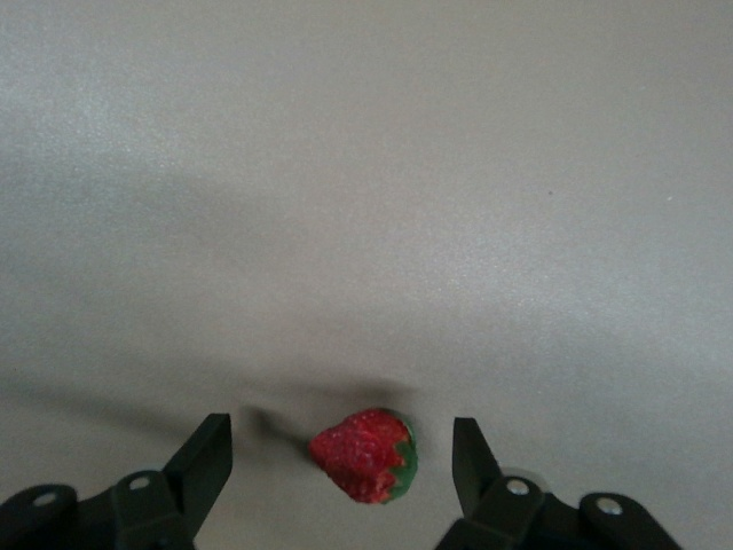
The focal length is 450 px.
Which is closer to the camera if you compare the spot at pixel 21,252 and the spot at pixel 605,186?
the spot at pixel 21,252
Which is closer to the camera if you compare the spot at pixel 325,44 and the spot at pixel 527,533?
the spot at pixel 527,533
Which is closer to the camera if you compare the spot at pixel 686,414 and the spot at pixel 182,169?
the spot at pixel 182,169
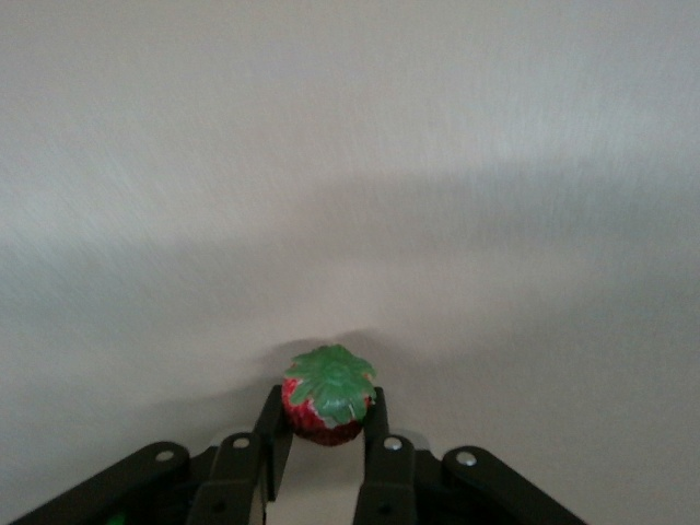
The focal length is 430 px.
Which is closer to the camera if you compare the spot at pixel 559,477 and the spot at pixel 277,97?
the spot at pixel 277,97
